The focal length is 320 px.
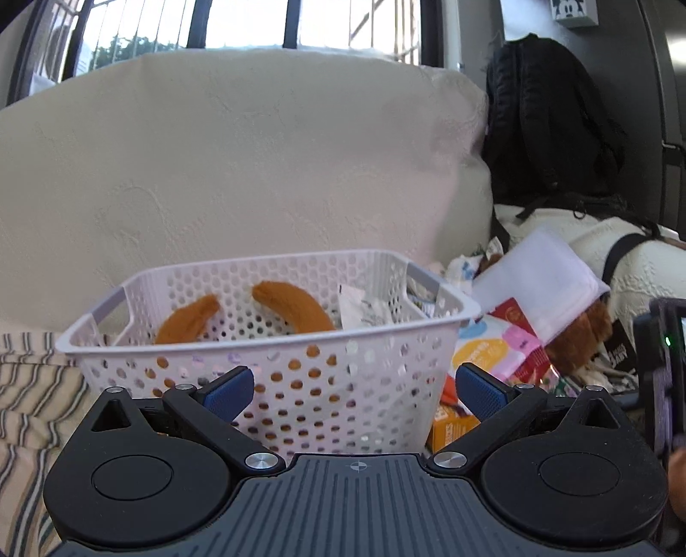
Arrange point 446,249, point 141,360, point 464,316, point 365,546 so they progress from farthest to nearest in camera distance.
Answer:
point 446,249
point 464,316
point 141,360
point 365,546

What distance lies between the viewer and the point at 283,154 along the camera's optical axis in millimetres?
457

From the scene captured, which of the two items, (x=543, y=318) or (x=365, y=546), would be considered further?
(x=543, y=318)

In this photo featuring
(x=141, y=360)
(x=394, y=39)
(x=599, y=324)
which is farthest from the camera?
(x=394, y=39)

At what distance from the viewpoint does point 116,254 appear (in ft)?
1.320

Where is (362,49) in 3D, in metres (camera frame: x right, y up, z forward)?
(0.032, 1.092, 1.151)

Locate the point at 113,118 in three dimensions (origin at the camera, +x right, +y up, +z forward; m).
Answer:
(-0.414, 0.295, 0.369)

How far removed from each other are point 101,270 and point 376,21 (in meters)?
1.504

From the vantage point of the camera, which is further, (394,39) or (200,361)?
(394,39)

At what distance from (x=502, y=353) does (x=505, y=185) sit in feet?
1.512

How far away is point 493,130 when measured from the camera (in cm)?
60.0

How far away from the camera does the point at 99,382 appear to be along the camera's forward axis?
15.0 cm

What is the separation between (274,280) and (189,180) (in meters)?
0.233

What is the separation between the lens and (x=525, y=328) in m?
0.343

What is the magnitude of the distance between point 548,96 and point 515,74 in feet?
0.362

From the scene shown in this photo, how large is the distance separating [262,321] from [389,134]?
1.209 feet

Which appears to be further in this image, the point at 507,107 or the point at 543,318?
the point at 507,107

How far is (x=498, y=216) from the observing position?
0.622 meters

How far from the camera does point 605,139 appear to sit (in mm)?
453

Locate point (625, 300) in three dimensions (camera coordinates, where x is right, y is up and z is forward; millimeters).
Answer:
(375, -16, 323)

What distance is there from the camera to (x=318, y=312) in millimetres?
306

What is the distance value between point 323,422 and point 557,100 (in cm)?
72.2

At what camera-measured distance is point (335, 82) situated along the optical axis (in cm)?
46.4
